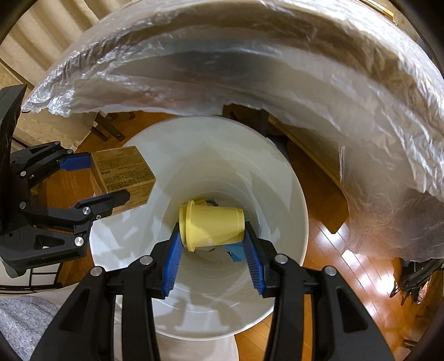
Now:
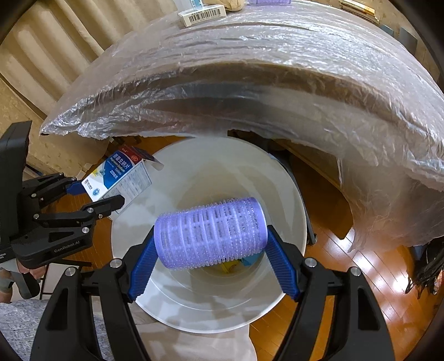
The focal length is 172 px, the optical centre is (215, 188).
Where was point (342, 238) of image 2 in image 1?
[333, 232]
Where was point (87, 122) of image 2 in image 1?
[57, 97]
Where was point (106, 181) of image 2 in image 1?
moved
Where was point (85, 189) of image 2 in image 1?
moved
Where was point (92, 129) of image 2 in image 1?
[61, 105]
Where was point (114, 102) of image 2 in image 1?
[83, 70]
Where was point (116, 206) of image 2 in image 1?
moved
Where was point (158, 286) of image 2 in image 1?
hidden
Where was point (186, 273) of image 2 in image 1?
hidden
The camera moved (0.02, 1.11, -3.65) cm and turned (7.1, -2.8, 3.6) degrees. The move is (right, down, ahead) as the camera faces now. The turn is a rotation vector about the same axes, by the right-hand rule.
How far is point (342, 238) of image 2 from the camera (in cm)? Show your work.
Match in image 1: (333, 232)
Lens distortion: too large to triangulate
Depth by eye ~ 73.5 cm
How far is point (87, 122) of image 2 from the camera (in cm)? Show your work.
Match in image 1: (57, 97)
Lens distortion: too large to triangulate
Depth by eye ~ 13.1 cm
